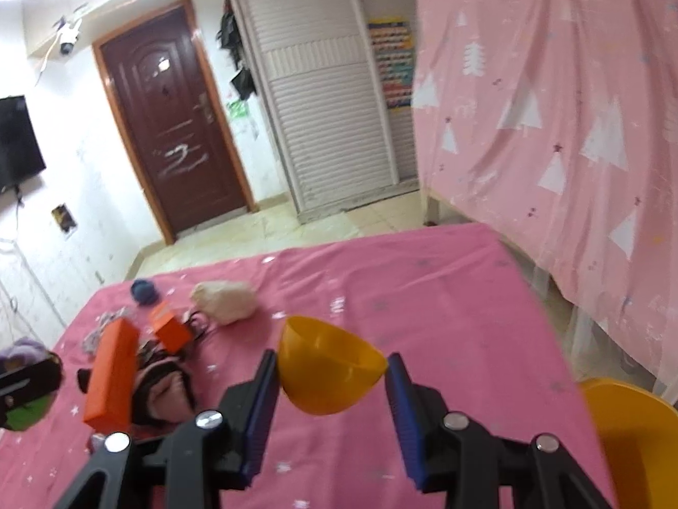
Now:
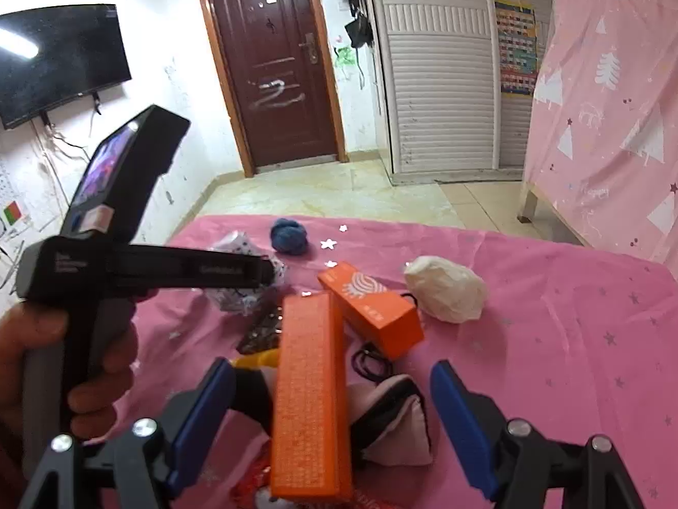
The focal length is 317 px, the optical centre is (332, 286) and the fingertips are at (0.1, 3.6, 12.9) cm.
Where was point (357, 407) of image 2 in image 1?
[135, 385]
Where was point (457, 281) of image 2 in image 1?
[213, 294]
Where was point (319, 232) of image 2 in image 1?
[166, 283]
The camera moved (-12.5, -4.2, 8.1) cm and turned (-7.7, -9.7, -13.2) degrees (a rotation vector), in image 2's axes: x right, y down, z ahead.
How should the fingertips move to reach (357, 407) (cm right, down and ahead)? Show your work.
In image 1: (135, 385)
Lens distortion: too large to triangulate
Depth ≈ 13.0 cm
Right of the camera ≈ 1.1 cm
Down from the camera ≈ 5.2 cm
Offset = (right, down, depth) - fingertips = (1.1, 5.2, 13.0) - (0.1, 3.6, 12.9) = (1.0, 1.6, 0.1) cm
Between the fingers? maybe
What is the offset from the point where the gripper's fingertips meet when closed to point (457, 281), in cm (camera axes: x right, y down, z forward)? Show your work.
In image 1: (213, 294)
Lens distortion: too large to triangulate
Depth ≈ 18.0 cm
Right of the camera ≈ 7.6 cm
Down from the camera ≈ -0.3 cm
Offset = (right, down, depth) - fingertips = (7.6, -0.3, 18.0) - (0.1, 3.6, 12.9) = (7.5, -3.9, 5.1) cm
Between the fingers? no
